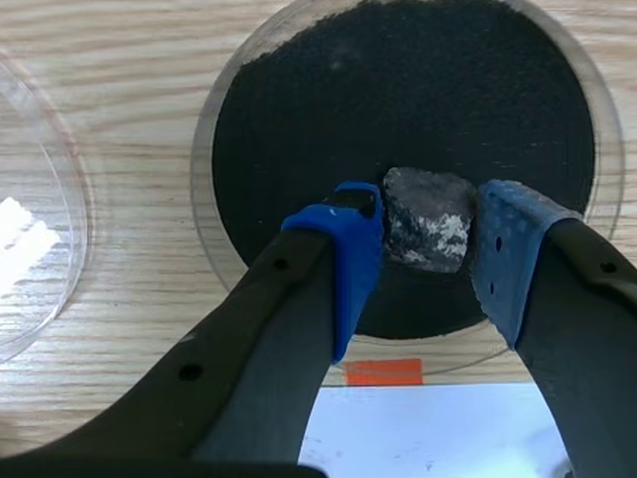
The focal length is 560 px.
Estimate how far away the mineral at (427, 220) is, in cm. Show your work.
Physical size ≈ 2.1 cm
Edges: (385, 214), (470, 227)
Size in the image = √((470 - 385)² + (227 - 214)²) = 86 px
Distance from the camera = focal length · physical size / size in the image = 560 · 2.1 / 86 = 13.7 cm
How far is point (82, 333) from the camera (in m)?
0.141
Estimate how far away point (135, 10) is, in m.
0.111
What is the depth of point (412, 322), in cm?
13.9
